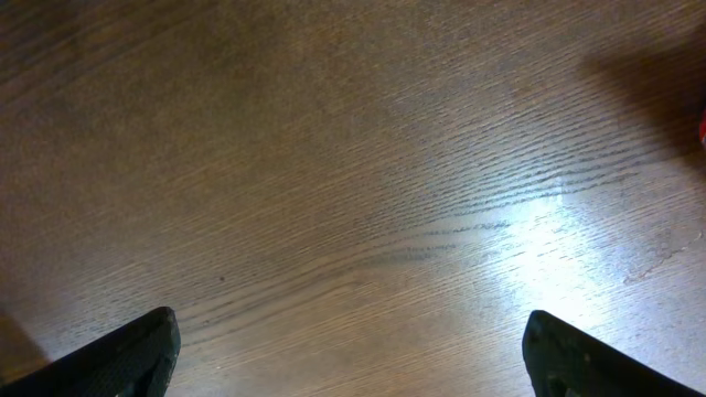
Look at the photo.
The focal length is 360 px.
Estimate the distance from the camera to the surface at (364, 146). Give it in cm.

19.3 cm

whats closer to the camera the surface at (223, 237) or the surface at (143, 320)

the surface at (143, 320)

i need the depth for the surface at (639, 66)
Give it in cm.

18.1 cm

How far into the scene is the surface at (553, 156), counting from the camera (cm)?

19.7 cm

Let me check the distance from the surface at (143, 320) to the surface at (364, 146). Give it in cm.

13.6 cm

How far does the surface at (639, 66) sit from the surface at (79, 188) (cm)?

30.5 cm

